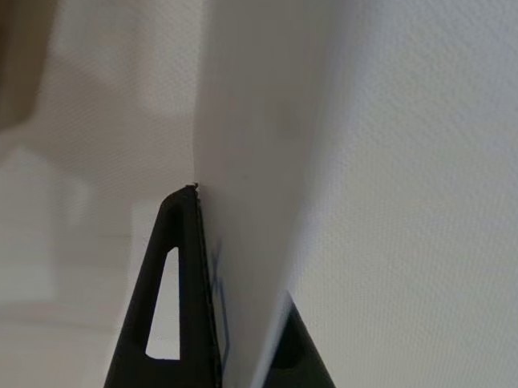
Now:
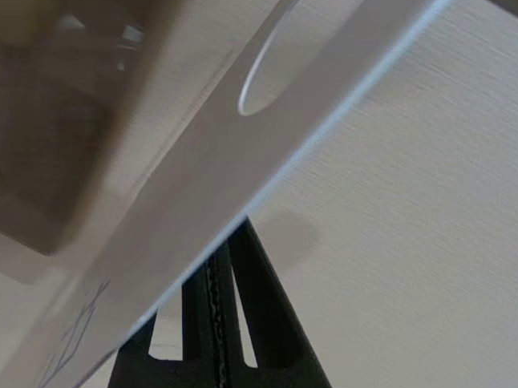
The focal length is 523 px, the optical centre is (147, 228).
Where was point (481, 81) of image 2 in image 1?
out of view
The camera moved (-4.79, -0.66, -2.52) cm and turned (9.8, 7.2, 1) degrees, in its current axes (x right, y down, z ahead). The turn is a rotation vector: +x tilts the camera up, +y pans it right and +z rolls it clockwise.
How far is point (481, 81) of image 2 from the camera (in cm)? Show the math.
Same point in image 1: out of view, so can't triangulate
Depth ≈ 13.7 cm
